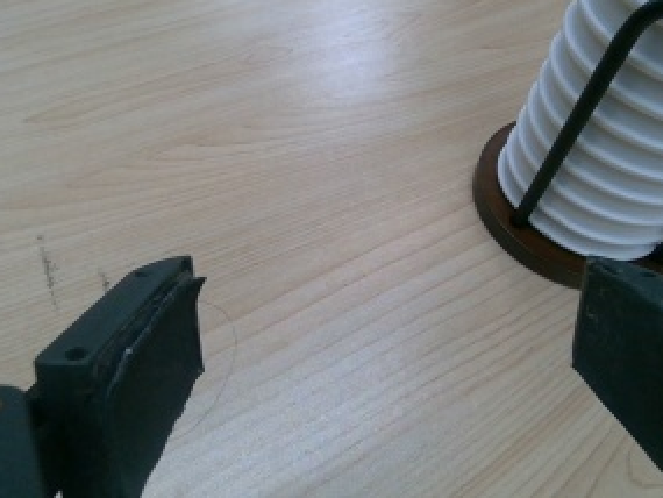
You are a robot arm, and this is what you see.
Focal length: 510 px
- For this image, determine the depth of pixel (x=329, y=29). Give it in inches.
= 13.0
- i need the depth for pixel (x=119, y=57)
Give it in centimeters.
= 30.3
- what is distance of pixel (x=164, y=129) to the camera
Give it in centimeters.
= 27.1
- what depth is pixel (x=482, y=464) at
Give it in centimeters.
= 18.4
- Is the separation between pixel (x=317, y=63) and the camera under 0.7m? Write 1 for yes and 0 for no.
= 1
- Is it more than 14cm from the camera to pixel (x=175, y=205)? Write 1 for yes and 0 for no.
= 1
